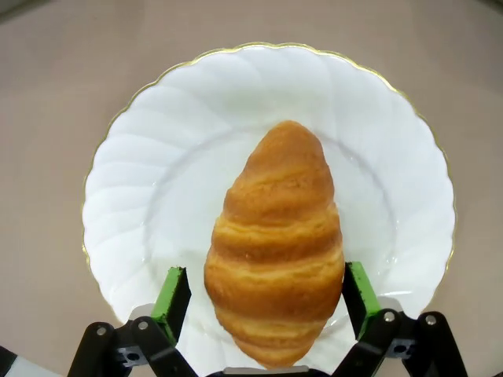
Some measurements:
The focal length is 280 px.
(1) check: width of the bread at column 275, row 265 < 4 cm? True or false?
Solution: false
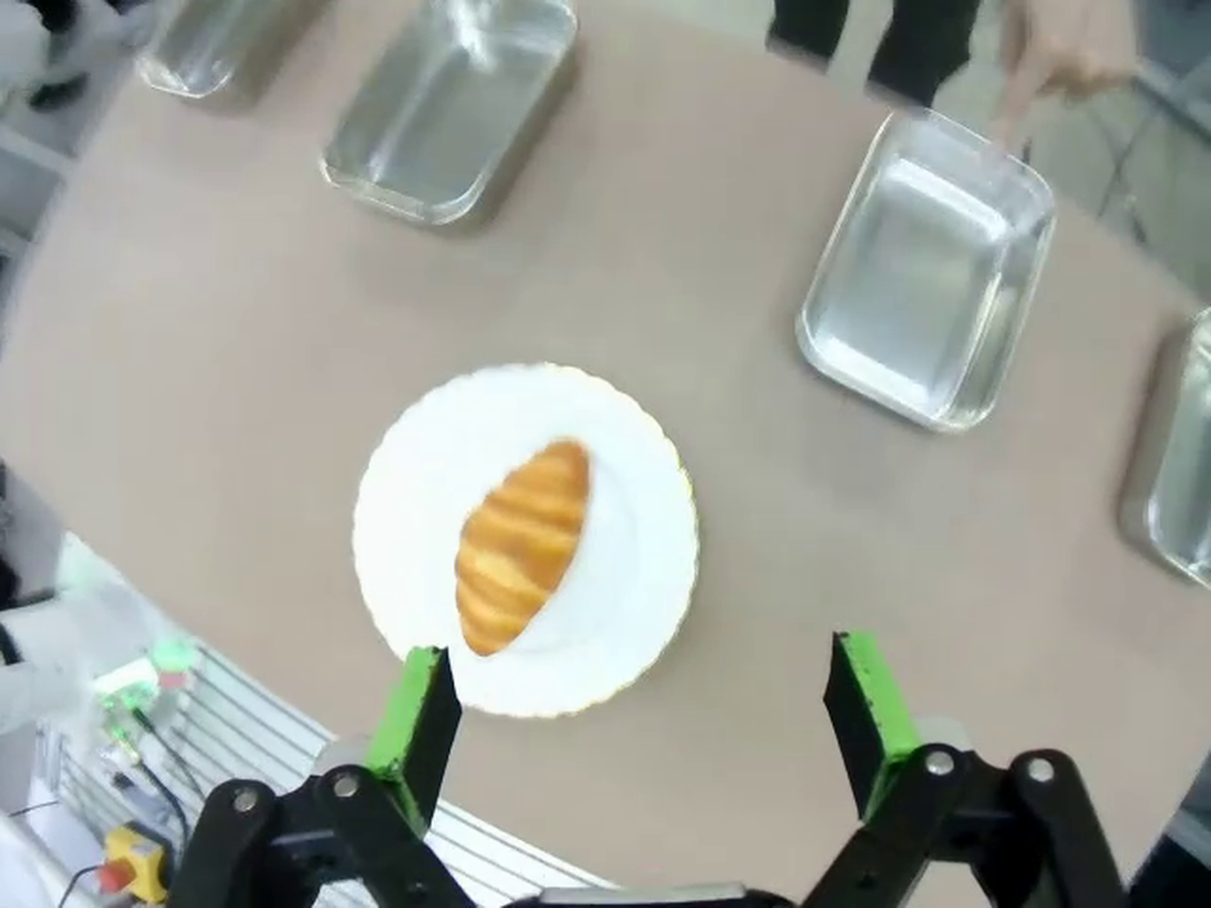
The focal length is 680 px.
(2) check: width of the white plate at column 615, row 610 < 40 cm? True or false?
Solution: true
